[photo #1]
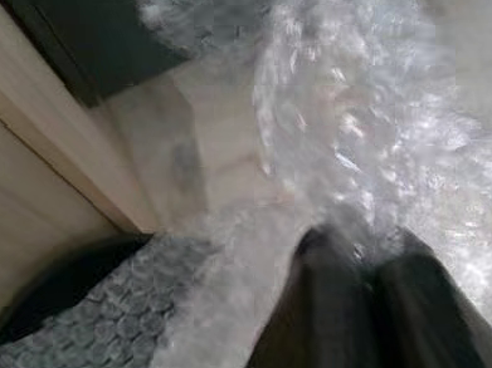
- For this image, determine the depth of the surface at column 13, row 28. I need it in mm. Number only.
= 494
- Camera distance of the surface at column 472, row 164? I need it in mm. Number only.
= 111
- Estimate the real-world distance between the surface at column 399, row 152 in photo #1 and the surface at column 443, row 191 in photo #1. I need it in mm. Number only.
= 15
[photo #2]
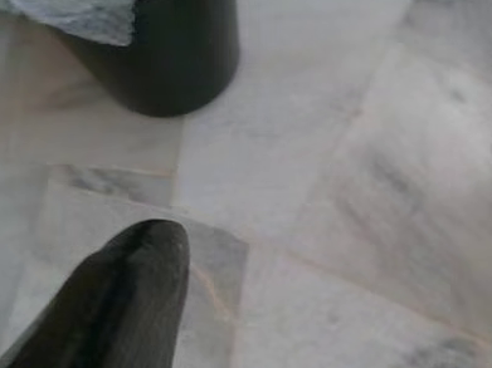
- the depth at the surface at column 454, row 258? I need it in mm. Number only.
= 678
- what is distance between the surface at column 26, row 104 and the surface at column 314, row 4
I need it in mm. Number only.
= 504
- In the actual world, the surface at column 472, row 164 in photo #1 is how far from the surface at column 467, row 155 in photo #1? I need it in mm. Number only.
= 2
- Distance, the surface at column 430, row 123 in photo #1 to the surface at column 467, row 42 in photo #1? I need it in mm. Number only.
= 876
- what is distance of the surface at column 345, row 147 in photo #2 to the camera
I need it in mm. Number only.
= 758
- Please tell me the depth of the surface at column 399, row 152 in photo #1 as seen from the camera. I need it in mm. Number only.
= 103
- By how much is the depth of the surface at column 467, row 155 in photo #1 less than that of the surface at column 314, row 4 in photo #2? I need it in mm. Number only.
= 751
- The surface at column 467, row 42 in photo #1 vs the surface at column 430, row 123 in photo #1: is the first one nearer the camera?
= nope
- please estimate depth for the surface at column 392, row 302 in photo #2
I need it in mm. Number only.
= 665
